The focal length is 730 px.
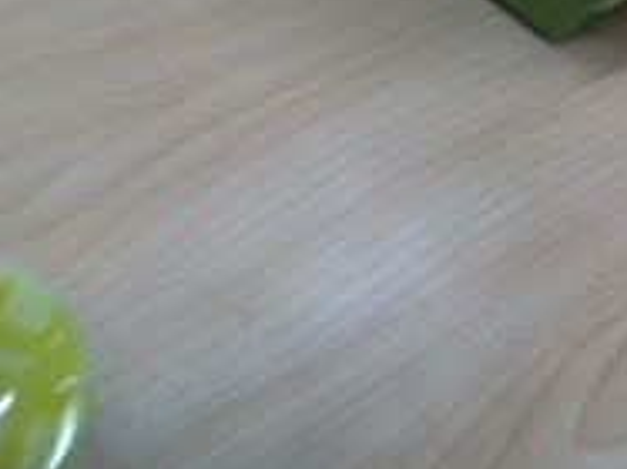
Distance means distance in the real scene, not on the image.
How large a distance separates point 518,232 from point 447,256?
21 mm

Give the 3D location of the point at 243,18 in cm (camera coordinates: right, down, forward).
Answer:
(-2.4, -7.1, 23.6)

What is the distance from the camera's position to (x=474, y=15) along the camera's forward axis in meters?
0.249

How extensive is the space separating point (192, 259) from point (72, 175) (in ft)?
0.139

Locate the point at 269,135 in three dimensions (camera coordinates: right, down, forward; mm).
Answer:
(-13, -28, 205)

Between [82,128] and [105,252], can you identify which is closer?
[105,252]

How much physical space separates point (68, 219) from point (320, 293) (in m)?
0.066

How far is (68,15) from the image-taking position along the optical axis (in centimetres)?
22.7

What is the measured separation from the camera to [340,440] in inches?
6.11

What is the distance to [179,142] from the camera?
0.200 meters

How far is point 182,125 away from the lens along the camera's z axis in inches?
8.03

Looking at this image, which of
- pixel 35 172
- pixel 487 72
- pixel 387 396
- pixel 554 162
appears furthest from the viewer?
pixel 487 72

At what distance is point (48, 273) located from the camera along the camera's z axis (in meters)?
0.169

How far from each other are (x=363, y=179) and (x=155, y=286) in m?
0.064

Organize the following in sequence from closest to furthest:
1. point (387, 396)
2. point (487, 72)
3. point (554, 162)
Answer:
point (387, 396) < point (554, 162) < point (487, 72)

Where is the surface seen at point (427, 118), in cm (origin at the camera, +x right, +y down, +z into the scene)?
(3.2, -3.4, 21.6)

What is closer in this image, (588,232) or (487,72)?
(588,232)

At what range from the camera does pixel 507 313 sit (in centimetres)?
18.0

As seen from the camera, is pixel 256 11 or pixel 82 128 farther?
pixel 256 11

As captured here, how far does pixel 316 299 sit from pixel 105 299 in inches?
1.96

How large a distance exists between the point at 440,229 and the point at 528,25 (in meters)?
0.096

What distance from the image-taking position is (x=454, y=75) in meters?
0.229

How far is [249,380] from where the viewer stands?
160mm
